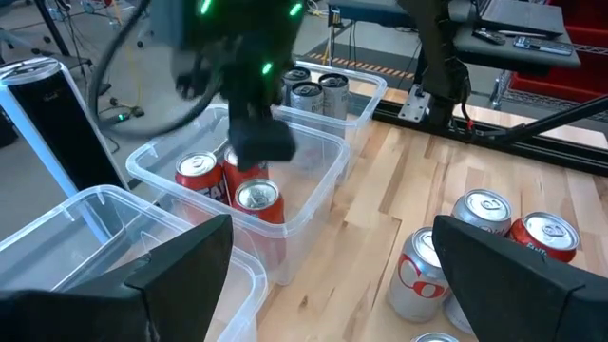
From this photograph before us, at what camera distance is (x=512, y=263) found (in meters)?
0.071

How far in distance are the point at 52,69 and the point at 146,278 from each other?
99.6 centimetres

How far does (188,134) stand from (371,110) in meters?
0.291

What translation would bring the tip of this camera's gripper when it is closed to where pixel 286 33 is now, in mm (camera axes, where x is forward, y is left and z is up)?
(173, 29, 148)

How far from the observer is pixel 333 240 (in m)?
0.482

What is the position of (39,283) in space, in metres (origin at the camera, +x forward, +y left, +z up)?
(0.338, 0.297, -0.122)

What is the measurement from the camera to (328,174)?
0.379 metres

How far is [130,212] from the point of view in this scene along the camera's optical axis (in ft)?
1.129

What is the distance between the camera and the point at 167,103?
2593 mm

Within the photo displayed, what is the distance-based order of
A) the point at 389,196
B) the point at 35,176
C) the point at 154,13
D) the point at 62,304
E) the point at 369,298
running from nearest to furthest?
the point at 62,304
the point at 154,13
the point at 369,298
the point at 389,196
the point at 35,176

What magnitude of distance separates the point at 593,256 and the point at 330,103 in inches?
18.64

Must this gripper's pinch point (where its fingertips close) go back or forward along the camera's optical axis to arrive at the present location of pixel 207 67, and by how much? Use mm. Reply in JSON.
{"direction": "forward", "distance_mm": 149}

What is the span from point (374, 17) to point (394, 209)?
2.660ft

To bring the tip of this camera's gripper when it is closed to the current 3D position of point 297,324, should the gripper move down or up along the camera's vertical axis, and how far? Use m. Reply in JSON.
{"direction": "down", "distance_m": 0.171}

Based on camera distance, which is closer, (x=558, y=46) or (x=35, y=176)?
(x=558, y=46)

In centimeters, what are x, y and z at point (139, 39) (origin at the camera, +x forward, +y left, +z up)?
(364.3, 200.2, 160.7)

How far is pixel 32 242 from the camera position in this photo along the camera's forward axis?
312 millimetres

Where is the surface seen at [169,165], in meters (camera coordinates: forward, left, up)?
(0.441, 0.197, 0.012)

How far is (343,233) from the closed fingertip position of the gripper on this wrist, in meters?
0.395

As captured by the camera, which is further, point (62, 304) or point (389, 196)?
point (389, 196)

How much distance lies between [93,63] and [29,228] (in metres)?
3.504

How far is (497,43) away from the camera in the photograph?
3.299ft

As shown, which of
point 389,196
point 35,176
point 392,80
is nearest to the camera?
point 389,196

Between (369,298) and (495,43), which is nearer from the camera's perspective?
(369,298)

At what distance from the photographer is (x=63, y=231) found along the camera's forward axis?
33.6 centimetres

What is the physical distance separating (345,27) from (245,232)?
1060 millimetres

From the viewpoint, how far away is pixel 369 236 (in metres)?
0.489
